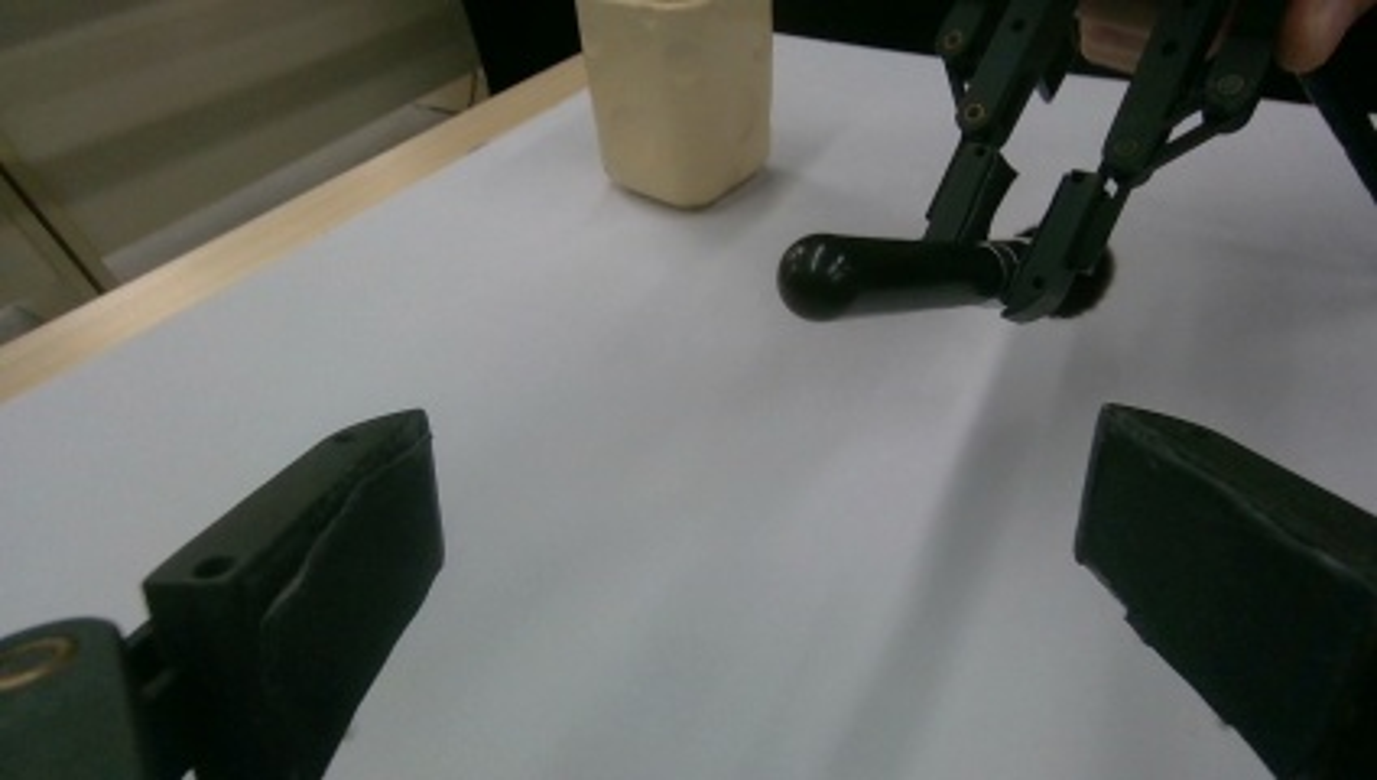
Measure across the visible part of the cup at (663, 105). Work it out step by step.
Physical size ≈ 9.5 cm
Edge pixels: (592, 105), (768, 105)
Size in the image = 768 - 592 = 176 px
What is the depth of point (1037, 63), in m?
0.19
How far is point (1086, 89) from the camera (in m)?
0.47
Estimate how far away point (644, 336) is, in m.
0.32
